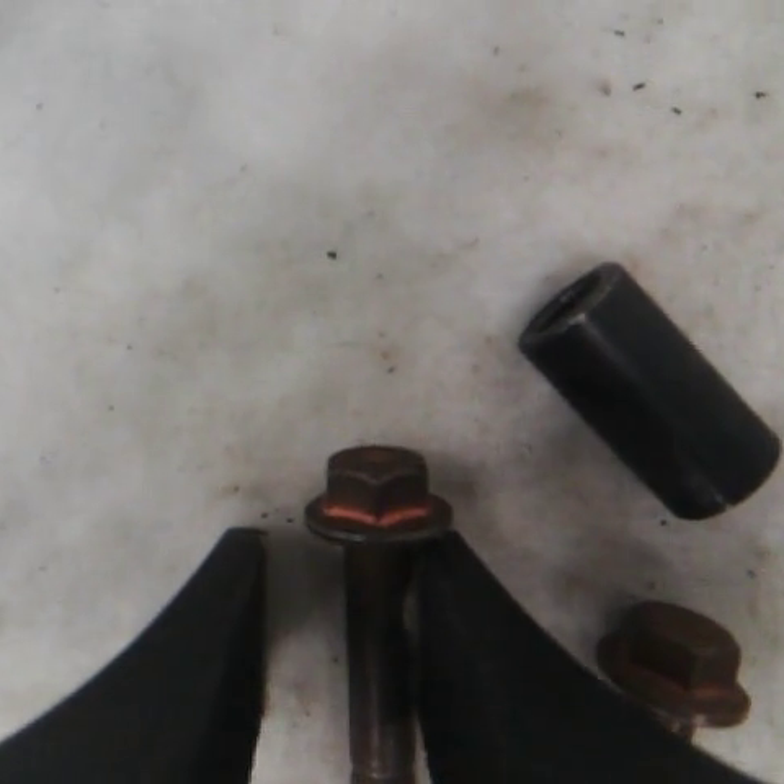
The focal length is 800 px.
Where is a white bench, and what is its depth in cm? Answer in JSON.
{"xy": [95, 245], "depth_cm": 11.9}
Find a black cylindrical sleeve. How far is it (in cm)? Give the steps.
Location: (649, 392)
Edges: (557, 293), (746, 497)
Apparent size = sqrt((746 - 557)**2 + (497 - 293)**2) = 278 px
Actual size ~ 3.6 cm
Distance from the camera = focal length * actual size / apparent size = 800 * 3.6 / 278 = 10.4 cm
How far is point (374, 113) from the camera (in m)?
0.117
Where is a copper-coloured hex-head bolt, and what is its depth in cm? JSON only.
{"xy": [378, 636], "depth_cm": 11.2}
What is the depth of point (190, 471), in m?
0.121
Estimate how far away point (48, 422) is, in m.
0.121
